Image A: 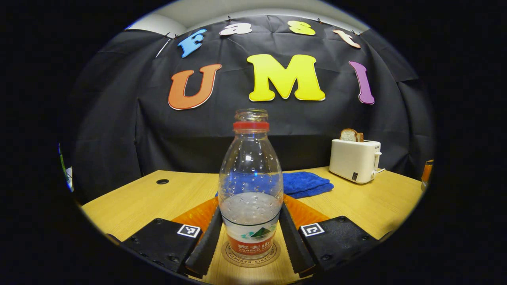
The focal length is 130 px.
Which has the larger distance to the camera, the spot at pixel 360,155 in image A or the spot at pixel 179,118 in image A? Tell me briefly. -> I'd go with the spot at pixel 179,118 in image A.
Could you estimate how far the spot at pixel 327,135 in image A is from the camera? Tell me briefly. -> Roughly 47.8 centimeters.
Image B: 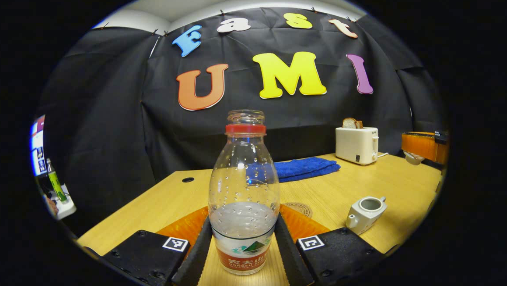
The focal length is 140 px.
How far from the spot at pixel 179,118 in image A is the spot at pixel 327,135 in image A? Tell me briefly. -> My estimate is 67.4 centimeters.
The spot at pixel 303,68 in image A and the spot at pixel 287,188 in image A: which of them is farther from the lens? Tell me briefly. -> The spot at pixel 303,68 in image A is the more distant one.
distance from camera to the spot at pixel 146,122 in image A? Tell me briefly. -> About 51.8 centimeters.
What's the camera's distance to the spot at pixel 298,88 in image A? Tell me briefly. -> Roughly 45.9 centimeters.
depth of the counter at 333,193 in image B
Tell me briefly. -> I'd estimate 28.2 centimeters.
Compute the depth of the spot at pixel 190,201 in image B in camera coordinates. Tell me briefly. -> 31.4 centimeters or so.
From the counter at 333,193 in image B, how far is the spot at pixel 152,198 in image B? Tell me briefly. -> That's roughly 50.8 centimeters.
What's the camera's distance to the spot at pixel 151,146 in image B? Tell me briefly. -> It's roughly 64.1 centimeters from the lens.
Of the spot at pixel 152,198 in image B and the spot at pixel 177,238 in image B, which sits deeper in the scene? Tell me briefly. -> That's the spot at pixel 152,198 in image B.
